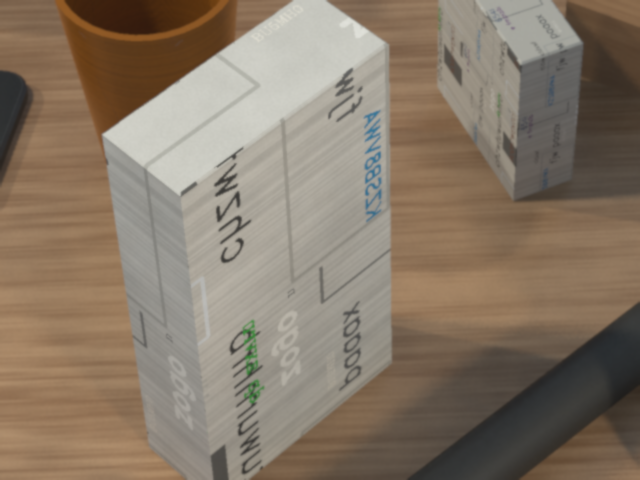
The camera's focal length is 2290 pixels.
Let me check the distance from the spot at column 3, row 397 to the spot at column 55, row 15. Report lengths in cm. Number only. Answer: 20.7
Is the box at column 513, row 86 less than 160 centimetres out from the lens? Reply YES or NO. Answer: YES.
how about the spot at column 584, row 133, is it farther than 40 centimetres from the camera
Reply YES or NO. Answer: YES.
